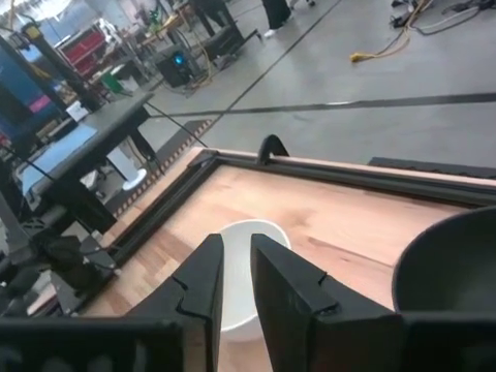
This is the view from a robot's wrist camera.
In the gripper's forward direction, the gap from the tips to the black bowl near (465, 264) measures 14.0 cm.
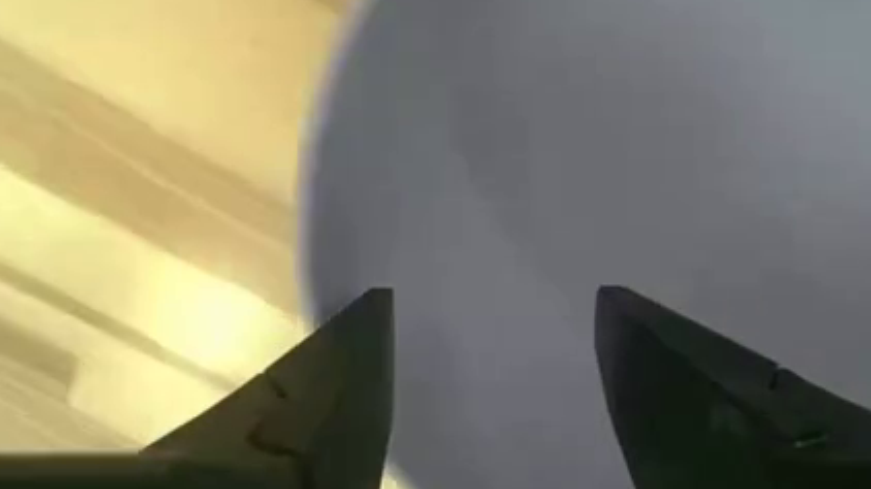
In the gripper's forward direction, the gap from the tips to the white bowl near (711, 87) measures 5.3 cm.
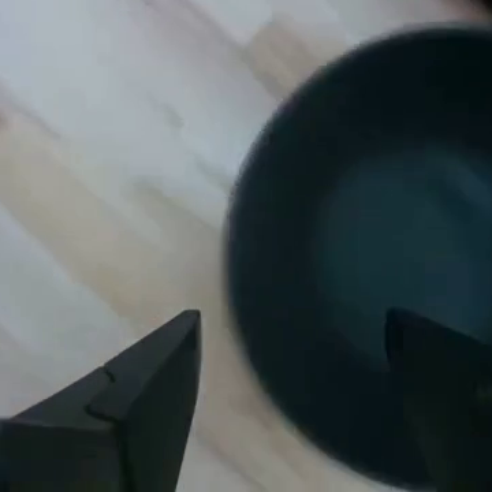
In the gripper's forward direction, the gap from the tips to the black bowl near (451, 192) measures 8.7 cm.
